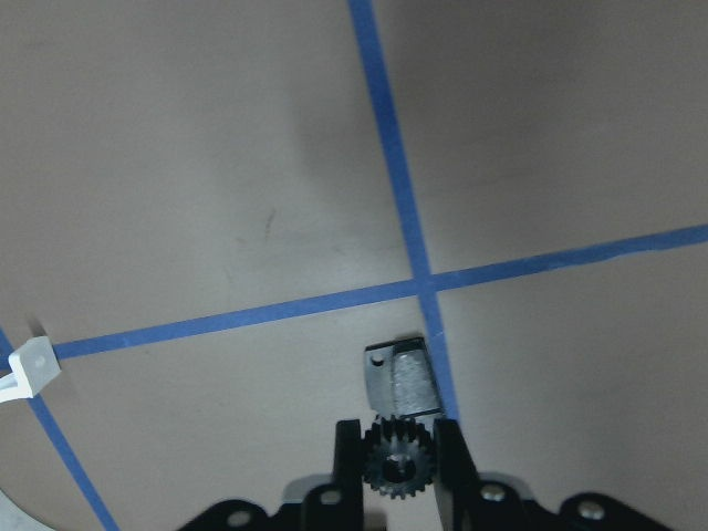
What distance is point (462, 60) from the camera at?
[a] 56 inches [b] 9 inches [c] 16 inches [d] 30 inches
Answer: b
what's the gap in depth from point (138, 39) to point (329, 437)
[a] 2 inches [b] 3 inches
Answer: b
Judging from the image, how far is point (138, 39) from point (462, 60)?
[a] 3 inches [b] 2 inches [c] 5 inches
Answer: c
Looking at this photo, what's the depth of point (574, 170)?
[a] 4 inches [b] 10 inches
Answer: b
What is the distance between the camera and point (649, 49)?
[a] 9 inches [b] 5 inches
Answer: a
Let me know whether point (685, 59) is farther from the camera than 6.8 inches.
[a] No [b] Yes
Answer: b
